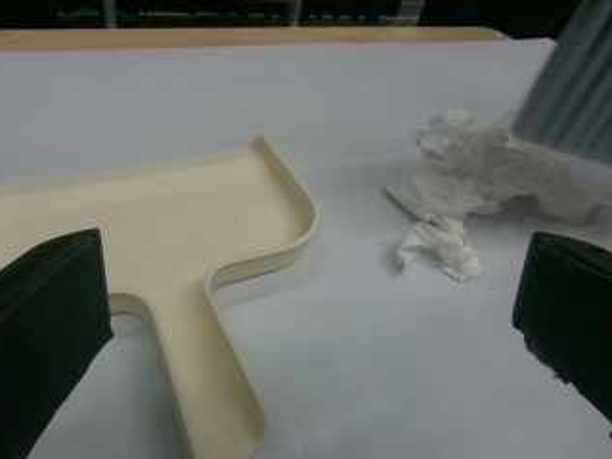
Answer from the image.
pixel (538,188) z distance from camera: 30 centimeters
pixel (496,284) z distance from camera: 24 centimeters
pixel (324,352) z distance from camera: 18 centimeters
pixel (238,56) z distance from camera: 38 centimeters
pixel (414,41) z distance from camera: 57 centimeters
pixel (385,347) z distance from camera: 19 centimeters
